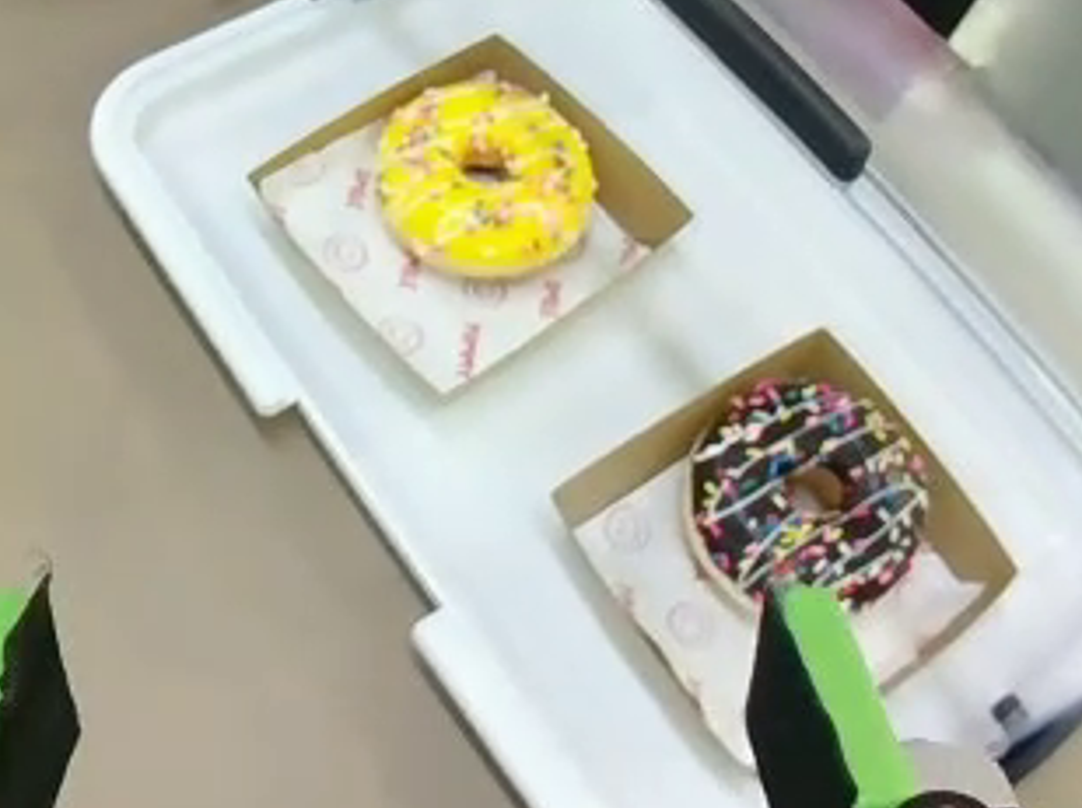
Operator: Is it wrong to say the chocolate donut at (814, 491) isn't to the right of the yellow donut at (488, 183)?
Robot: Yes.
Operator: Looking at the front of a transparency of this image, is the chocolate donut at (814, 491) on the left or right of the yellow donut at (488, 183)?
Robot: Right.
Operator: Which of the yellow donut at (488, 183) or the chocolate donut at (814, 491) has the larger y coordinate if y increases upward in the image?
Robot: The yellow donut.
